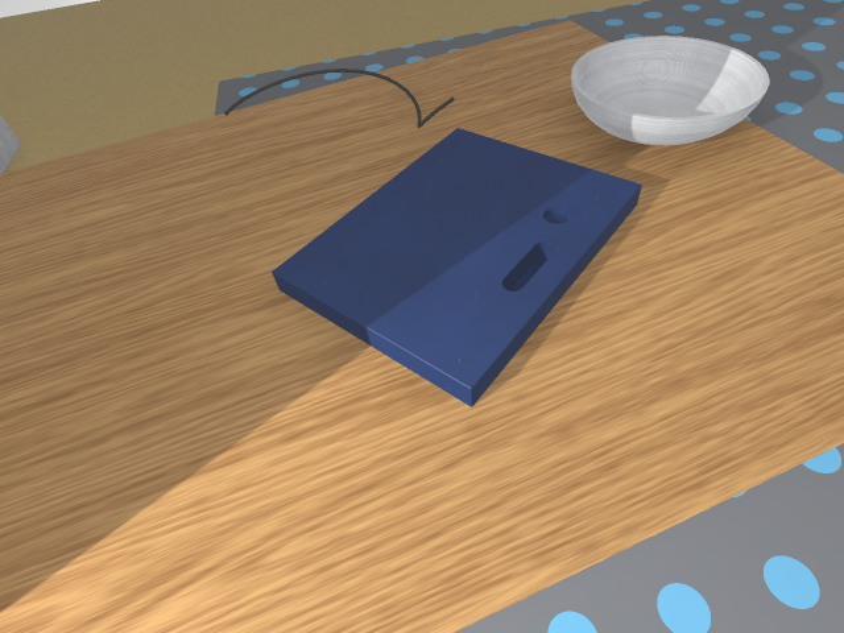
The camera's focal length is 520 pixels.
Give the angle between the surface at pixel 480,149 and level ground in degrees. Roughly 0 deg.
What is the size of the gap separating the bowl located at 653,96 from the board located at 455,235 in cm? Roughly 3.7 cm.
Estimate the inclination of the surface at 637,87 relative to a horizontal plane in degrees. Roughly 32 deg.
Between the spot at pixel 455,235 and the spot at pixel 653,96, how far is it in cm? Roughly 21.9 cm.
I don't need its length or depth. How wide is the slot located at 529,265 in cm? Roughly 1.1 cm.
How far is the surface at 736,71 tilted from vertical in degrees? Roughly 24 deg.
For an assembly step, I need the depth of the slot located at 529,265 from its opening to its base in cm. Roughly 1.4 cm.
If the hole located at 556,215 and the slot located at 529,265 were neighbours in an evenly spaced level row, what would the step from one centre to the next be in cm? Roughly 4.4 cm.
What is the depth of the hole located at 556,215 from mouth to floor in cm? Roughly 0.5 cm.
